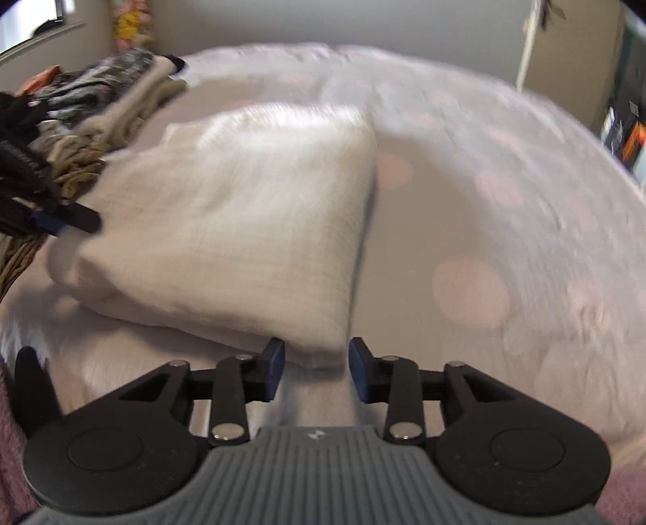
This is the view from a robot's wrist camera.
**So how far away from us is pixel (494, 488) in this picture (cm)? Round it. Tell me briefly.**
Pixel (494, 488) sits about 4 cm away.

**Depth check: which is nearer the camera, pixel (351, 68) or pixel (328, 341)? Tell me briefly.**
Pixel (328, 341), it seems.

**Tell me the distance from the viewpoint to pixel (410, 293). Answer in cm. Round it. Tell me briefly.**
Maybe 22 cm.

